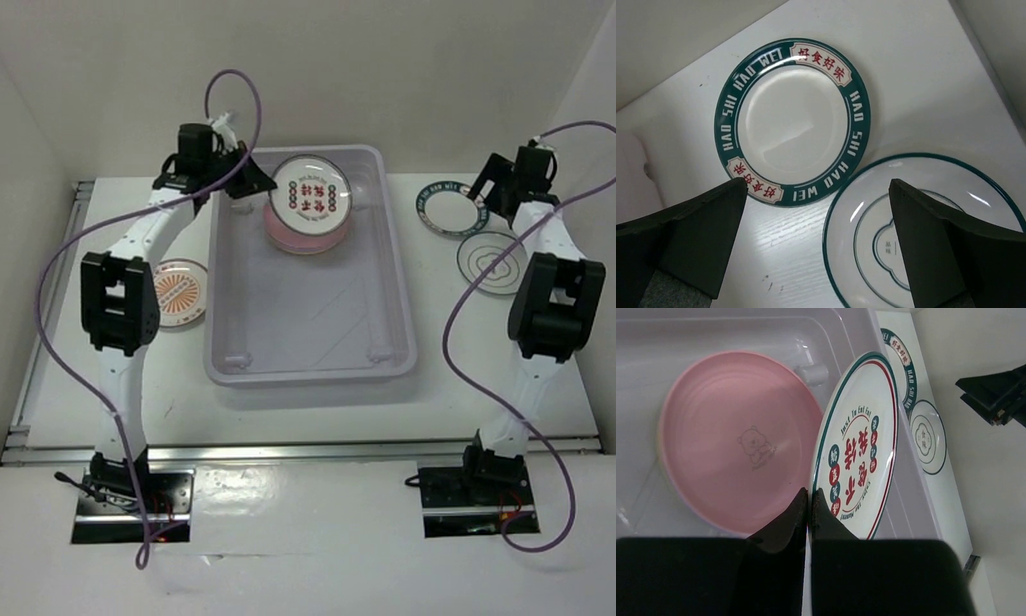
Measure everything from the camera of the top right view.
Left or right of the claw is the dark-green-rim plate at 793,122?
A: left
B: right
A
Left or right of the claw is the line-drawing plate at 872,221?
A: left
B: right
B
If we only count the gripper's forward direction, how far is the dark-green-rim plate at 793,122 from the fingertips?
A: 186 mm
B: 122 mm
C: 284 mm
B
